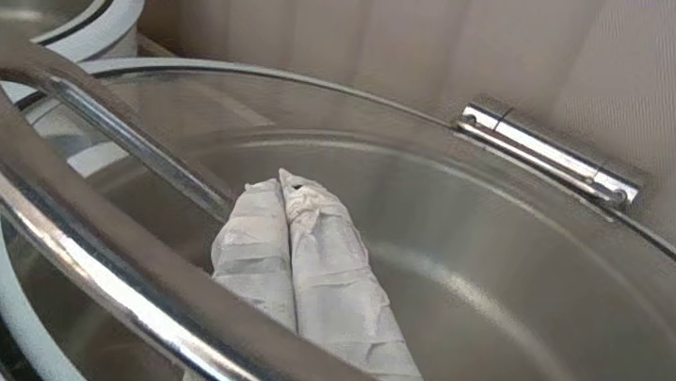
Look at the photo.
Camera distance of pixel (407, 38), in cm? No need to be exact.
It's roughly 47 centimetres from the lens.
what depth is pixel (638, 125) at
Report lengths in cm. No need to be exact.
Roughly 39 centimetres.
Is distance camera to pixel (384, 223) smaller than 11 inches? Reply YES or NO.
NO
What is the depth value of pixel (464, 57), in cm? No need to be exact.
45 centimetres, roughly.
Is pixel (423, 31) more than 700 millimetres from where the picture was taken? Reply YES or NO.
NO
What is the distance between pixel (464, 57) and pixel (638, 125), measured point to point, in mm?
Around 118 millimetres.
